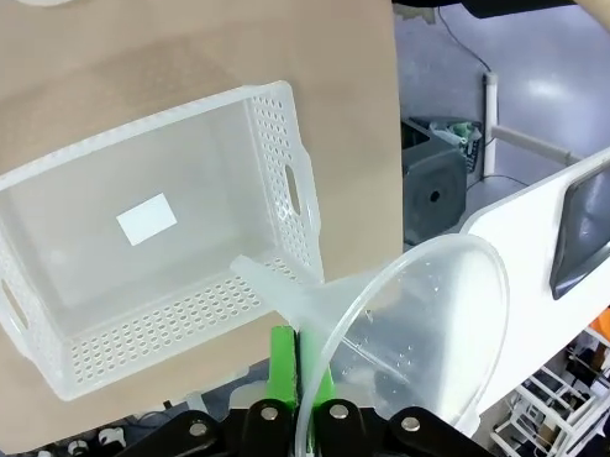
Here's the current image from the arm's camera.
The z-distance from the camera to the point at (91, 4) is 31.5 centimeters.
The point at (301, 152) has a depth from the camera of 38.2 centimeters.
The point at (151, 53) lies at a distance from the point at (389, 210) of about 34.1 centimeters.
